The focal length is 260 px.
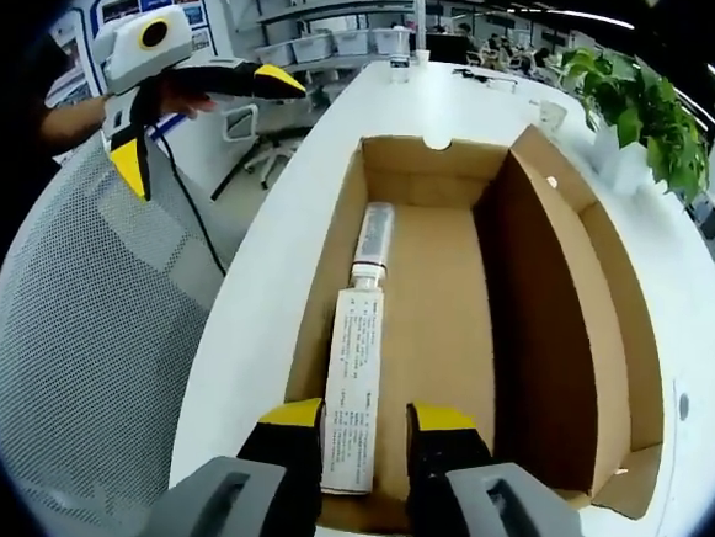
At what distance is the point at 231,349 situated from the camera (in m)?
0.208

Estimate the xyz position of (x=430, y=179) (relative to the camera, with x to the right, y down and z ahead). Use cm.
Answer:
(7.5, -9.4, 25.4)

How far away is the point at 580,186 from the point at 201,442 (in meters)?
0.474

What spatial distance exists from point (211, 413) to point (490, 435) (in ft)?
0.740

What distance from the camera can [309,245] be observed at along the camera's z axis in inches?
10.70

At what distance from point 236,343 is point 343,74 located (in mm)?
3080

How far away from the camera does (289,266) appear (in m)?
0.258

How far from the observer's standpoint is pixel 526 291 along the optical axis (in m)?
0.172

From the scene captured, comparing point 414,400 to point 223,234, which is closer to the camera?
point 414,400

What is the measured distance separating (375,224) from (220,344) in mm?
182

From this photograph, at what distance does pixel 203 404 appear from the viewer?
0.176 meters

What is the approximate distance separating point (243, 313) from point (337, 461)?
0.568 feet

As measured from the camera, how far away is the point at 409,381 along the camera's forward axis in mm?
178

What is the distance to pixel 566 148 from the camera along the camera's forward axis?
0.401 m

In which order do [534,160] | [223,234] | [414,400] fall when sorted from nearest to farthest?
[414,400]
[534,160]
[223,234]

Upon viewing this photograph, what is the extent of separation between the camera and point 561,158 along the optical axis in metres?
0.200

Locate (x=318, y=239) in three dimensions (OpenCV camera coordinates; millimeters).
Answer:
(-42, -31, 275)

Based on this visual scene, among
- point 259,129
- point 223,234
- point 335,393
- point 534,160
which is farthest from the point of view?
point 259,129

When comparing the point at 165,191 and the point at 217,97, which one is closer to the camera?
the point at 217,97

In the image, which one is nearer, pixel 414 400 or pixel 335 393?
pixel 335 393

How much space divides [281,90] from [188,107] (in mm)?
112

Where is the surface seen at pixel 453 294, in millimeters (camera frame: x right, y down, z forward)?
(84, 23, 218)

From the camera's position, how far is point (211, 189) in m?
1.693
